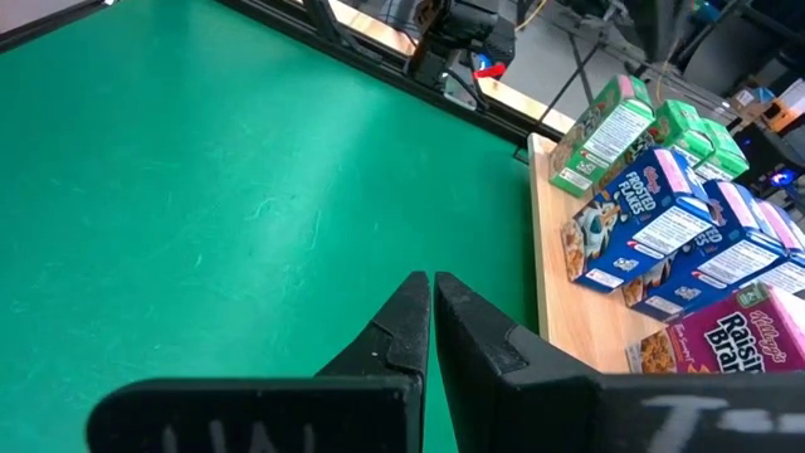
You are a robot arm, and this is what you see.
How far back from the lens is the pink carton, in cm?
The pink carton is at a depth of 26.7 cm.
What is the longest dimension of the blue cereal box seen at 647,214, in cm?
The longest side of the blue cereal box seen at 647,214 is approximately 12.8 cm.
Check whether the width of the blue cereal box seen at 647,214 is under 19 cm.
yes
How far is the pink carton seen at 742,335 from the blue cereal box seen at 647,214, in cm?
The Euclidean distance from the pink carton seen at 742,335 to the blue cereal box seen at 647,214 measures 10.3 cm.
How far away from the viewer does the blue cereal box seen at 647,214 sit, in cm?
The z-distance from the camera to the blue cereal box seen at 647,214 is 32.2 cm.
